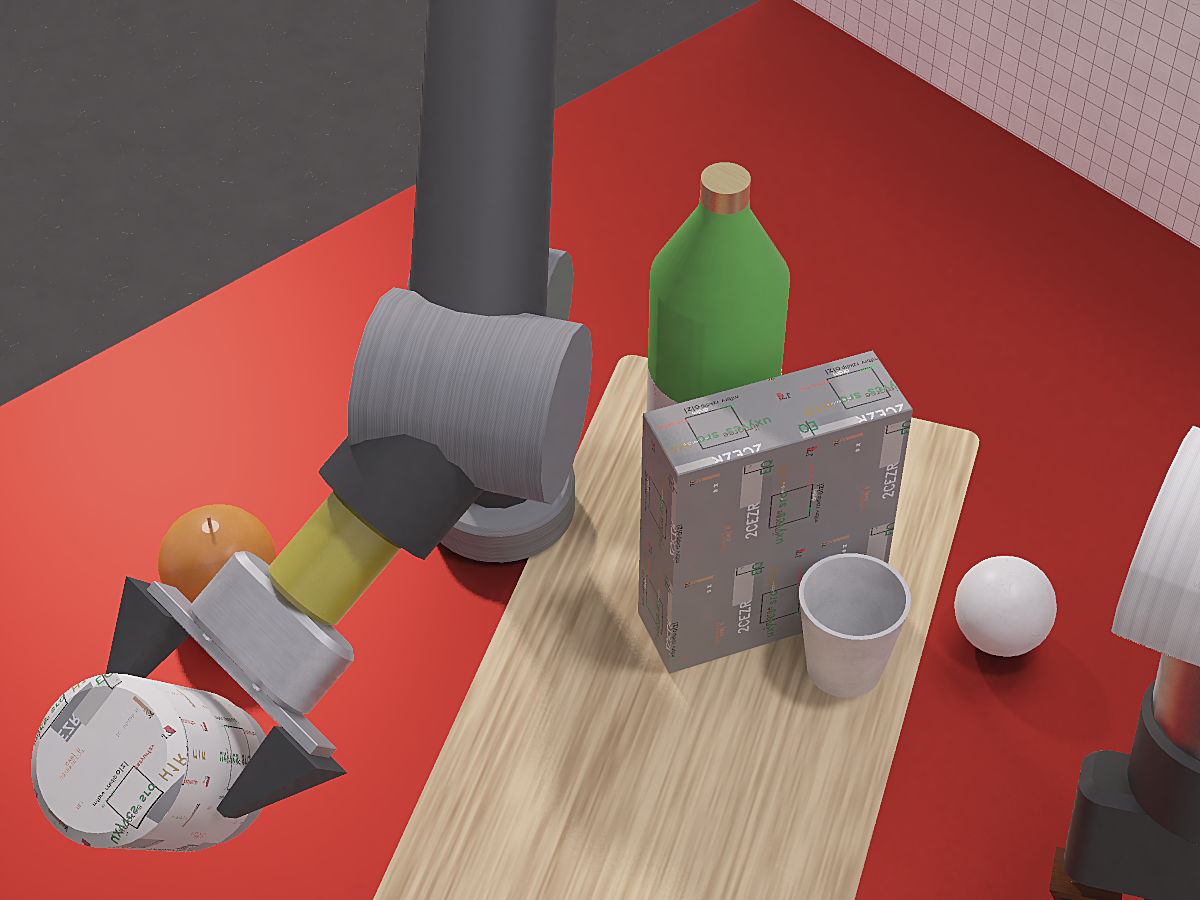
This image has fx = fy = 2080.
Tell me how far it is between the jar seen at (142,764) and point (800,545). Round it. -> 0.6 m
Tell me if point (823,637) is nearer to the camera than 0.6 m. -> no
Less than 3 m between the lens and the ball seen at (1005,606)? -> yes
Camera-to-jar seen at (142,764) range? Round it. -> 0.9 m
